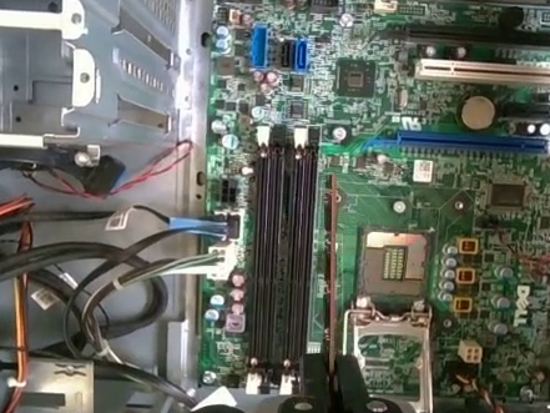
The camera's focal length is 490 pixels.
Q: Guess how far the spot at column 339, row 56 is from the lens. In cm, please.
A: Relative to the camera, the spot at column 339, row 56 sits at a depth of 29.3 cm.
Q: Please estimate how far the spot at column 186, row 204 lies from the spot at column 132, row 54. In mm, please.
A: The distance from the spot at column 186, row 204 to the spot at column 132, row 54 is 120 mm.
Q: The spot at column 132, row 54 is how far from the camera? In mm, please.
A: The distance between the lens and the spot at column 132, row 54 is 215 mm.
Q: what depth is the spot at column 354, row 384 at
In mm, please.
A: The spot at column 354, row 384 is at a depth of 130 mm.
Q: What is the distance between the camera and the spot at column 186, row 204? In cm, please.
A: The z-distance from the camera to the spot at column 186, row 204 is 31.7 cm.
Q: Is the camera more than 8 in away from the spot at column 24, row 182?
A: yes
